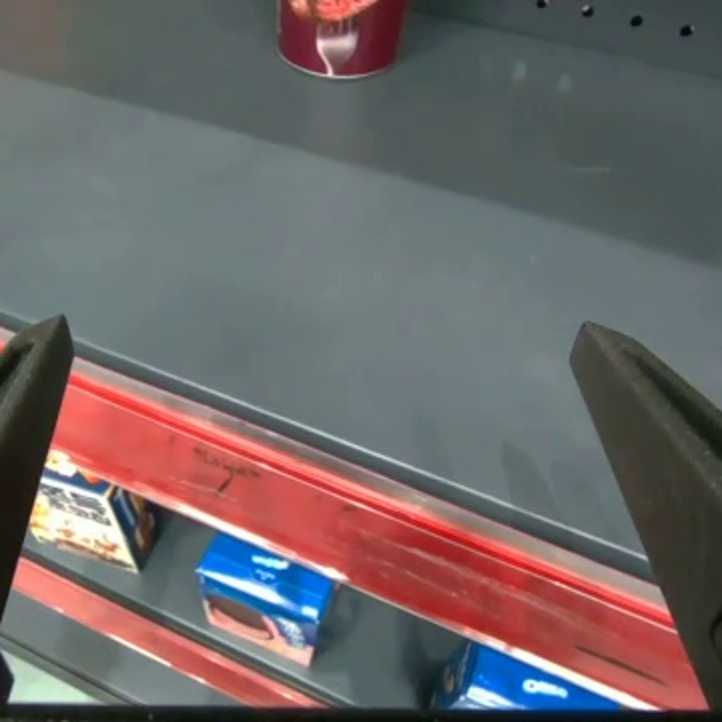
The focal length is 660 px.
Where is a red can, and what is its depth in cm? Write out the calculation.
Pixel: (337, 33)
Edges: (279, 39), (398, 39)
Size in the image = 398 - 279 = 119 px
Physical size ≈ 6.3 cm
Depth = focal length * physical size / size in the image = 660 * 6.3 / 119 = 34.9 cm
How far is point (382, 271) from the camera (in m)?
0.278
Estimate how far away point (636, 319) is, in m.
0.268
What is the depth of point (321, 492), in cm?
23.2
